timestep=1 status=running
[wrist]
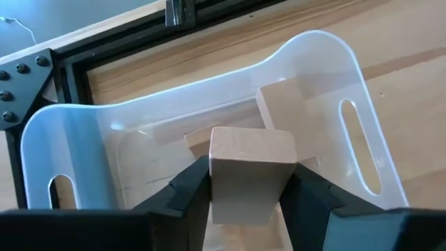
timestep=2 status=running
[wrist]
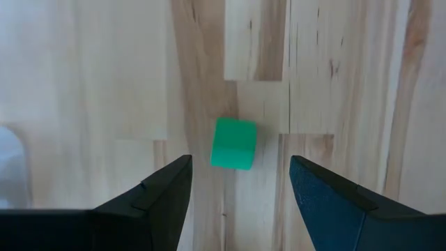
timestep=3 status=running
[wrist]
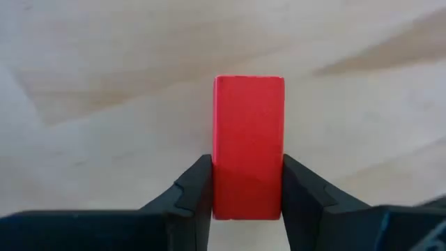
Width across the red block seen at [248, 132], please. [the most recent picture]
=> 0.029 m.
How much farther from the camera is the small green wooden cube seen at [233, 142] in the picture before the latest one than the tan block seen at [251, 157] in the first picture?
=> 0.087 m.
